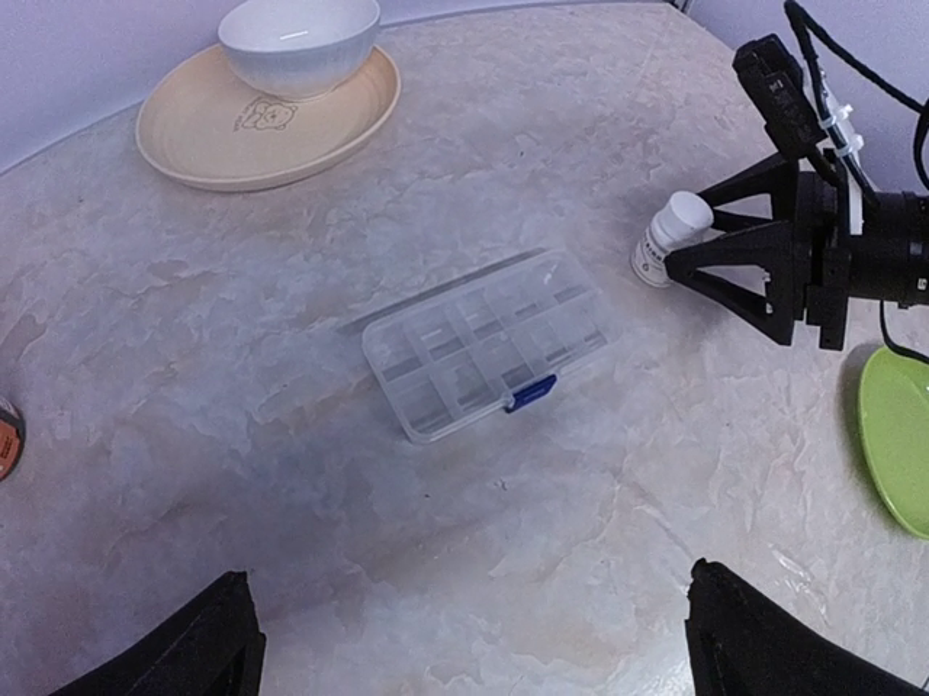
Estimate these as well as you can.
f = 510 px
Write the position of the lid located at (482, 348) relative to the camera as x, y, z, in millimetres, using the axes x right, y down, z forward.
(9, 0, 274)
From the gripper's fingertips, what is the position of the small white bottle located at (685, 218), in millimetres? Axes: x right, y down, z forward.
(121, -123, 167)
